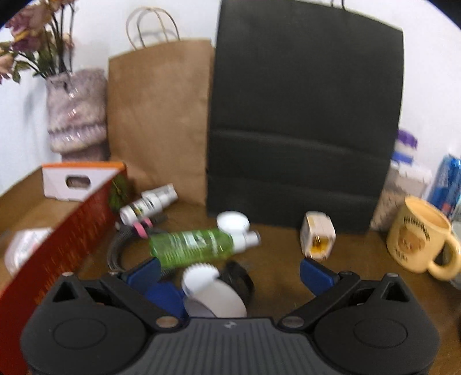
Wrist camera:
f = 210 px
Which side of the yellow mug would I tap, left or right as seen in the image, to move it closer to the green bottle near 181,249?
right

Is the yellow mug closer to the image's left edge than to its right edge?
no

If the photo were rotated 360 degrees, which side would the brown paper bag near 159,85 end up on, right or left?
left

Hit the cardboard box near 80,224 from its left side, as seen in the image: would it move toward the picture's middle?
yes

